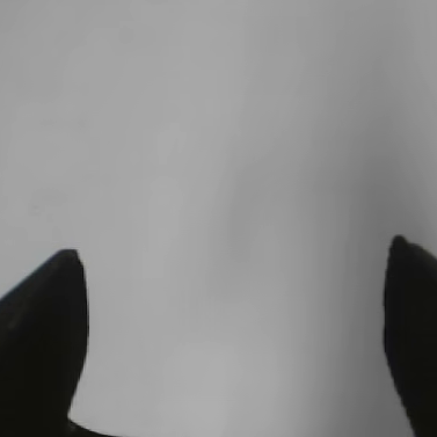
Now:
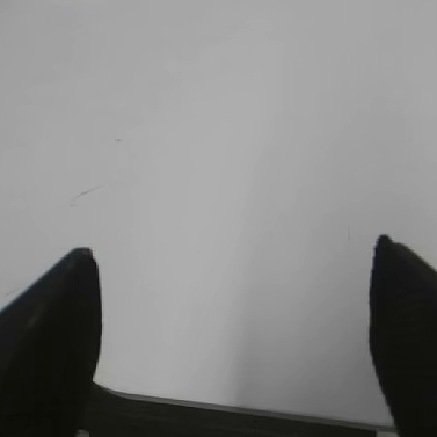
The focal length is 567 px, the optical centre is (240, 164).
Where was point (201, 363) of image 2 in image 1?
[187, 403]
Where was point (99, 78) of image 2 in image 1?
[62, 42]
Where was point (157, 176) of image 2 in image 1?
[135, 177]
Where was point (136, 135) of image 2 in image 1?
[109, 122]
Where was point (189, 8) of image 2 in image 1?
out of view
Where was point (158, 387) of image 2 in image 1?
[142, 429]
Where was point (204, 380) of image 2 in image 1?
[190, 422]
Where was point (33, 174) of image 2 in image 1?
out of view
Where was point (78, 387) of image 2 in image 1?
on the gripper
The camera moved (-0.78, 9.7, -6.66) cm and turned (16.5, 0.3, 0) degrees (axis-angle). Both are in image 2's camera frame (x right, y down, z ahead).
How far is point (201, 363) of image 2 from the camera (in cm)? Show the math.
Match in image 1: (187, 403)
Lens distortion: small
Corrected for the turn = (187, 403) rotated by (-16.5, -0.3, 0) degrees = (174, 629)
Shift in y = 629 - 363 = 266 px
Pixels from centre = 629 - 164 = 465 px
Depth = (focal length · move down - pixels from centre · move ahead) / shift = (567 · 9.7 - 465 · (-6.66)) / 266 = (5499.9 - (-3096.9)) / 266 = 8596.8 / 266 = 32.3 cm
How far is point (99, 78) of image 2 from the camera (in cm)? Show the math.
Match in image 1: (62, 42)
Lens distortion: small
Corrected for the turn = (62, 42) rotated by (-16.5, -0.3, 0) degrees = (62, 207)
Shift in y = 207 - 78 = 129 px
Pixels from centre = 207 - 164 = 43 px
Depth = (focal length · move down - pixels from centre · move ahead) / shift = (567 · 9.7 - 43 · (-6.66)) / 129 = (5499.9 - (-286.38)) / 129 = 5786.28 / 129 = 44.9 cm
